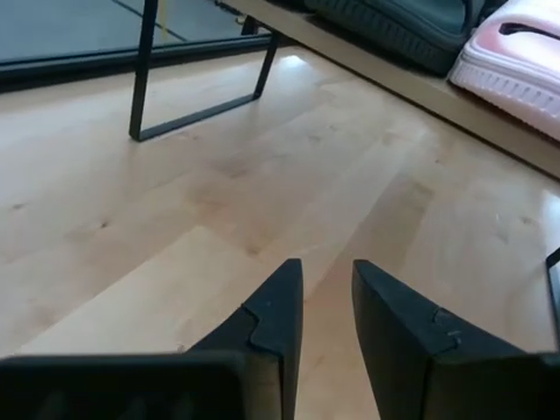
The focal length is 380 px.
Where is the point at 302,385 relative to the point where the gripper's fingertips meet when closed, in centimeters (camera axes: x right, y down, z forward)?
(-0.2, 7.7, 9.7)

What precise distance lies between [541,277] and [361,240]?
7.99 inches

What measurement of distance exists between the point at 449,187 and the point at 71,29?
2806 mm

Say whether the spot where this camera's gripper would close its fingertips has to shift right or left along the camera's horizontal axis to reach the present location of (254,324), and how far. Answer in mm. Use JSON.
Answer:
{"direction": "left", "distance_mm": 20}

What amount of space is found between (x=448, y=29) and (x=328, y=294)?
7.10 inches

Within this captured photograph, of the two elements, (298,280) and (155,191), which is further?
(155,191)

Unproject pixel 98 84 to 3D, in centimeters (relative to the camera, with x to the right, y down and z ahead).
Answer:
(-18.5, -12.8, 39.3)

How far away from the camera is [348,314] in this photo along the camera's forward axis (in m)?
0.26

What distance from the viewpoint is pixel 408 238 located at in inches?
13.64

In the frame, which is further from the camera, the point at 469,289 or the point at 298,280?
the point at 469,289

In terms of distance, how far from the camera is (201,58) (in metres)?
0.53

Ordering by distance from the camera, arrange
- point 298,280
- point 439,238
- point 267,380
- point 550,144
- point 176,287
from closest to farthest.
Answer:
point 267,380, point 298,280, point 550,144, point 176,287, point 439,238

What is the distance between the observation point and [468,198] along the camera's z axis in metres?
0.45

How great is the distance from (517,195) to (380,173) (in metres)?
0.22

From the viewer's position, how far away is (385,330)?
3.06 inches

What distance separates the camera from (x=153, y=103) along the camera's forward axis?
15.73 inches

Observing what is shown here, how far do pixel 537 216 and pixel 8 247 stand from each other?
0.55 m

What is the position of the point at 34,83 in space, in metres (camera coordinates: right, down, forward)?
(-0.222, -0.115, 0.351)

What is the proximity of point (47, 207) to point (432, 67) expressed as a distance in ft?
0.83

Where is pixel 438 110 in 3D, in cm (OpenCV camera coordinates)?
(9.0, -5.7, 21.0)

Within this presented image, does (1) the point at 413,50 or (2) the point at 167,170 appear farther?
(2) the point at 167,170

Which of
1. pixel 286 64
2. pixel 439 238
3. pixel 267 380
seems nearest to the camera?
pixel 267 380

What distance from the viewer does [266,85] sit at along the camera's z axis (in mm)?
524

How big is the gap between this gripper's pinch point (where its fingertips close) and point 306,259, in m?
0.18

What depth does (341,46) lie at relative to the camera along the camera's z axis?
0.717 ft

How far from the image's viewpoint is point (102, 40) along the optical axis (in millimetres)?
2523

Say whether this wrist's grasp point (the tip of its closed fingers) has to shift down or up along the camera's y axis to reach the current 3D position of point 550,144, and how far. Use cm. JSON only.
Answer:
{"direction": "up", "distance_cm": 5.5}
